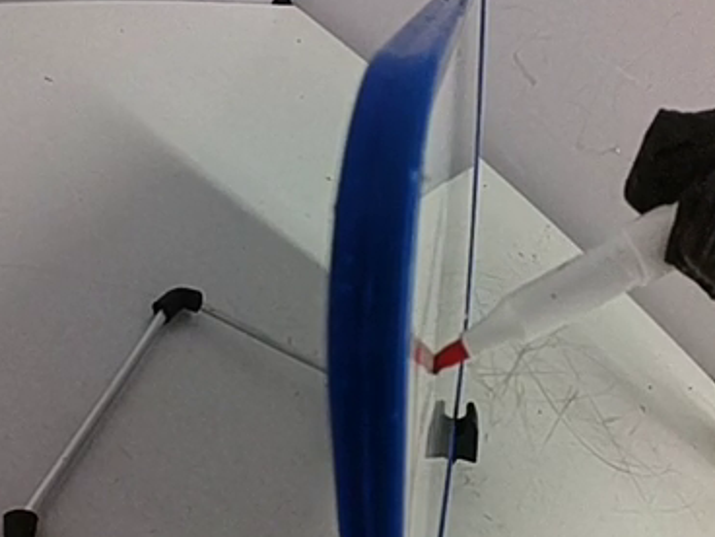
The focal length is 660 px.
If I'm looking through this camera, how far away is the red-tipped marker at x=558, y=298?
10.0cm
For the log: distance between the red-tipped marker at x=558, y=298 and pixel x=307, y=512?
19.8cm
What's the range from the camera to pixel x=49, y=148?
33.7cm
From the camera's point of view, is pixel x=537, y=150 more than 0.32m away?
yes
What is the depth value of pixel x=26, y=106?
35.3cm
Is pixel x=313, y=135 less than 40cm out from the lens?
no
